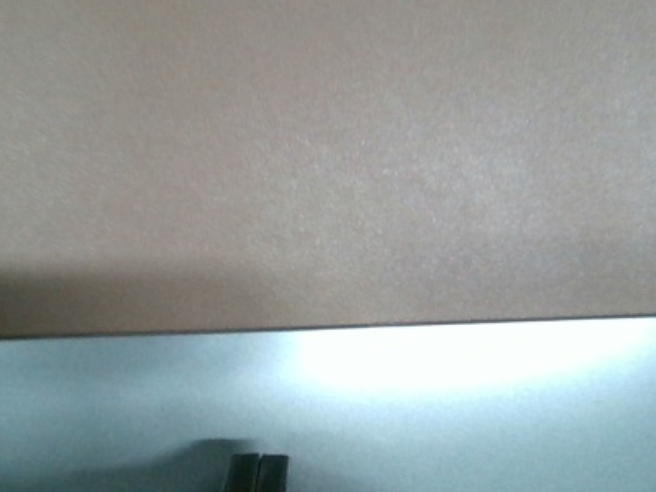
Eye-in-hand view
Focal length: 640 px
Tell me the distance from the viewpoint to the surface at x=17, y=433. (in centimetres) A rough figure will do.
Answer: About 17 centimetres.
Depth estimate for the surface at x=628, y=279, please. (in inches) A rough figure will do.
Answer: About 8 inches.
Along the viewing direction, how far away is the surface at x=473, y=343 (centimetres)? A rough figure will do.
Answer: About 20 centimetres.
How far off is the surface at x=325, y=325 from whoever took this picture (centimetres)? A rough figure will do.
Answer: About 19 centimetres.
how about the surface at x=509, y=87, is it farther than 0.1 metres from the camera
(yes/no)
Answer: Yes.
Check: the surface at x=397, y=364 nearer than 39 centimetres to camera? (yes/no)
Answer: Yes.
